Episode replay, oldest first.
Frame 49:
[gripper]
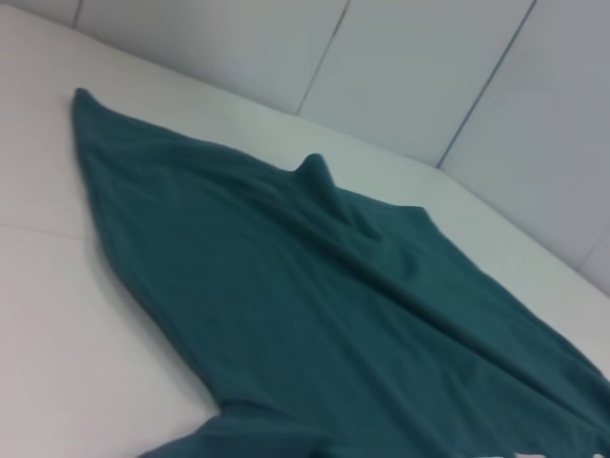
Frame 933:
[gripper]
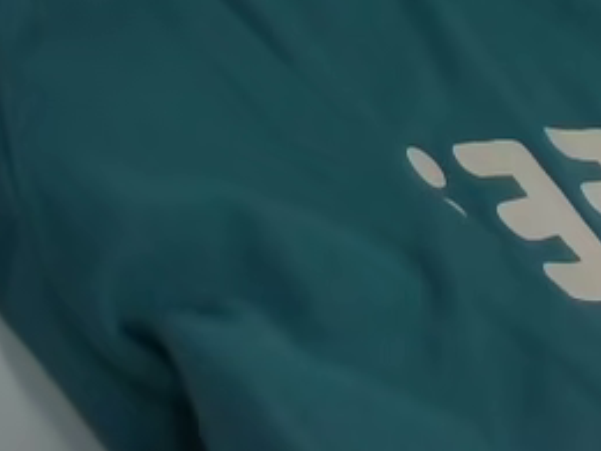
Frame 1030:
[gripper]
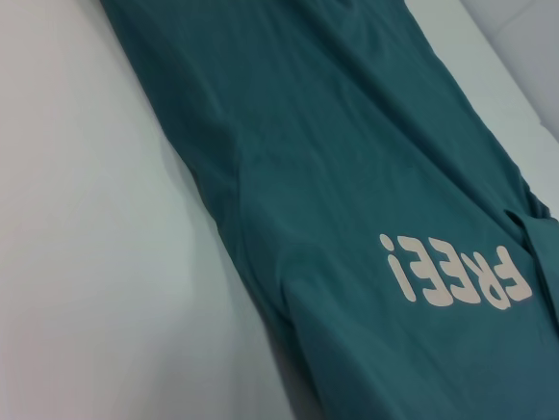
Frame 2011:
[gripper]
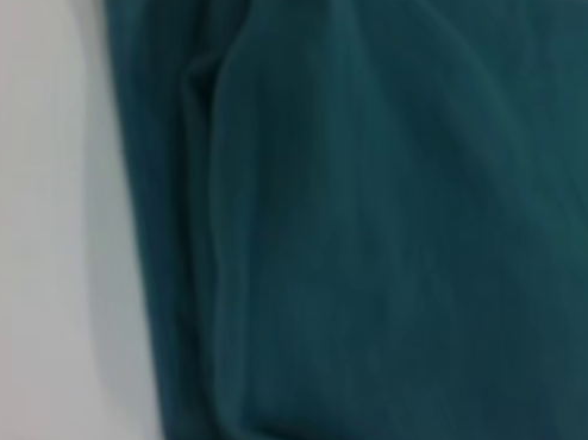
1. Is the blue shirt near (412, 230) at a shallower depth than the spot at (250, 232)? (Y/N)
N
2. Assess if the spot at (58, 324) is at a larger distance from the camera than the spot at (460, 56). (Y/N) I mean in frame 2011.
N
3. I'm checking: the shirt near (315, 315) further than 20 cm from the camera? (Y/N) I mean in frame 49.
Y
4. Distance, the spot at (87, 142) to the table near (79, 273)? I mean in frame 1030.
7.0 cm
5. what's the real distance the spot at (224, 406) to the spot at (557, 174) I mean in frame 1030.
70.8 cm
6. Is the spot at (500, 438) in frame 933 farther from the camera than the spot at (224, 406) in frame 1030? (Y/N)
Y
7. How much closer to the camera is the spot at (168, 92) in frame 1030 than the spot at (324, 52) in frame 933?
6.5 cm
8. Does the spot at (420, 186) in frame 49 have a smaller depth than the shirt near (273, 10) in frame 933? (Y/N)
N
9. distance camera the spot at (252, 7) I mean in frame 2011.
21.6 cm
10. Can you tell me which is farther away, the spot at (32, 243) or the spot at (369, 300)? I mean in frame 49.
the spot at (369, 300)
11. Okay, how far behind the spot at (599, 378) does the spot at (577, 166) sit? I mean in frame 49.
49.0 cm
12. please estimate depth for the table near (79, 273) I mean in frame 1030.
22.4 cm
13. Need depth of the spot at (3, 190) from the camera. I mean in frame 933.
27.1 cm
